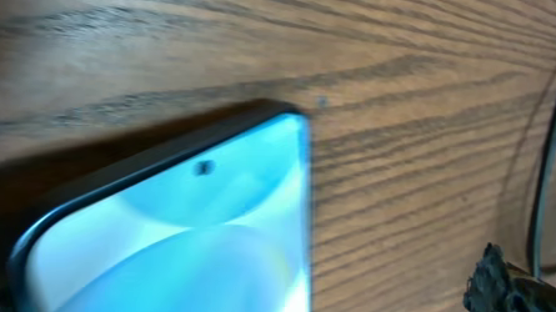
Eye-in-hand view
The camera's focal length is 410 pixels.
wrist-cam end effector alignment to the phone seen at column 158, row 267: 2.8 cm left, 0.5 cm up.
